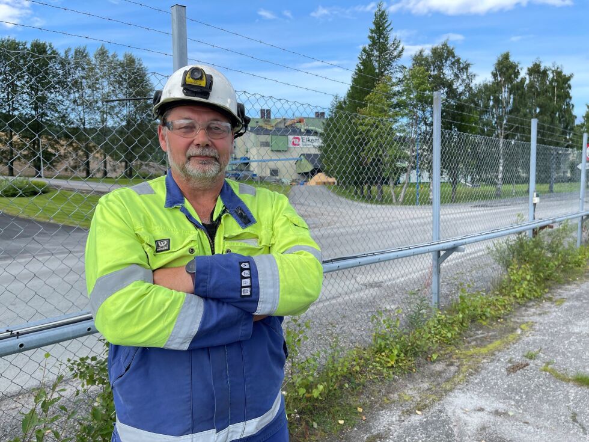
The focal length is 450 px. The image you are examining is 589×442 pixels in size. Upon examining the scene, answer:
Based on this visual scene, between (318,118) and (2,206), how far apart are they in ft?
7.41

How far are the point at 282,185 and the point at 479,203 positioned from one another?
13.5 ft

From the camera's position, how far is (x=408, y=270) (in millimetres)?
7875

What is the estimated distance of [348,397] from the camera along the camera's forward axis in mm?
3553

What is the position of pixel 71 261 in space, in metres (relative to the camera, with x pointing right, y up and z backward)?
(-1.50, -0.28, -3.01)

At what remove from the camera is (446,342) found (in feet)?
15.1

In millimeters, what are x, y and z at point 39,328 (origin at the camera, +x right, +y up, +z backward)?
(-1218, -515, -2135)

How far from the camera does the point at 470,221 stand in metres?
6.19

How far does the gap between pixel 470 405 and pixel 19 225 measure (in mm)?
3323

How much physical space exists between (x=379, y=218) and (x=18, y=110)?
10.8 feet

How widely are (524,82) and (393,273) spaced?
35.8m

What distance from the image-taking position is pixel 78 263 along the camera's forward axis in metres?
2.82

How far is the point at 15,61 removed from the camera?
6.70 ft

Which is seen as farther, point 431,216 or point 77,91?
point 431,216

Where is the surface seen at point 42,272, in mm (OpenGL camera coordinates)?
(-2828, -573, -5004)

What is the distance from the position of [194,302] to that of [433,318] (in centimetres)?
362

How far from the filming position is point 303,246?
1.87 meters

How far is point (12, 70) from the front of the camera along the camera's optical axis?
6.68ft

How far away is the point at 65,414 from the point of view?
283cm

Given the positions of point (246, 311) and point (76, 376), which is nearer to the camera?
point (246, 311)

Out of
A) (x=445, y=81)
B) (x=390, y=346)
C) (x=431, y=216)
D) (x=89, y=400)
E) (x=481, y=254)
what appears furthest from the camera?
(x=445, y=81)

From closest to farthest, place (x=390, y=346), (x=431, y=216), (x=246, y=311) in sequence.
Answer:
(x=246, y=311)
(x=390, y=346)
(x=431, y=216)

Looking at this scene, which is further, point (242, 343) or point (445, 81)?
point (445, 81)
